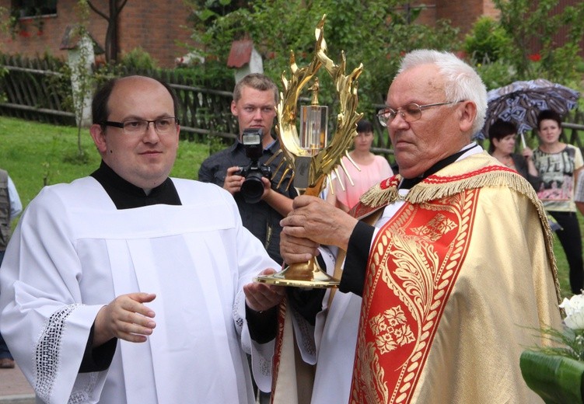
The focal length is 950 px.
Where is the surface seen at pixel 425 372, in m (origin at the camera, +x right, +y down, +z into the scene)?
(0.47, 0.59, 3.32)

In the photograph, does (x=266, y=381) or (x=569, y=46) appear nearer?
(x=266, y=381)

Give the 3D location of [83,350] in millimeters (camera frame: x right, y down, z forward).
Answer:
(-717, 513, 3287)

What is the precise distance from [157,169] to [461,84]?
1.20 metres

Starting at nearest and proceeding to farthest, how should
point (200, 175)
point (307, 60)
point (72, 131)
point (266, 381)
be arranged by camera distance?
1. point (266, 381)
2. point (200, 175)
3. point (307, 60)
4. point (72, 131)

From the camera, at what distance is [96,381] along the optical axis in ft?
11.2

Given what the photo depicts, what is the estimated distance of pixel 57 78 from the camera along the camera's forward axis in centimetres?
1780

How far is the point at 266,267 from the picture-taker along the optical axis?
12.9 feet

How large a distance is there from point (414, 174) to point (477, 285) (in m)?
0.61

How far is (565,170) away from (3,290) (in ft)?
22.4

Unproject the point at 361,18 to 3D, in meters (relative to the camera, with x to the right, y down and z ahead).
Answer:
(0.88, -2.33, 12.12)

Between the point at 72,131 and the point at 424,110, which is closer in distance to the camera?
the point at 424,110

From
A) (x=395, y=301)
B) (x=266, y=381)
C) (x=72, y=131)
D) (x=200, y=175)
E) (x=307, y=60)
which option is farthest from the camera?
(x=72, y=131)

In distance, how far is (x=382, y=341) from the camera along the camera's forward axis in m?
3.37

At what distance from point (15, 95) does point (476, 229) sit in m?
18.0

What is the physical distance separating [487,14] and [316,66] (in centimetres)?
1916

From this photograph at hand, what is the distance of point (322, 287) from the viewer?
3.23m

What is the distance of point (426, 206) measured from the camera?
11.7 ft

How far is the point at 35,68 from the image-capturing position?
19578mm

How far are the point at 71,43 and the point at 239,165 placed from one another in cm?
1123

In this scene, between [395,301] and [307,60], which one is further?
[307,60]

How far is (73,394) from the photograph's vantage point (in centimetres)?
339

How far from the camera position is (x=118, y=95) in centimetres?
374
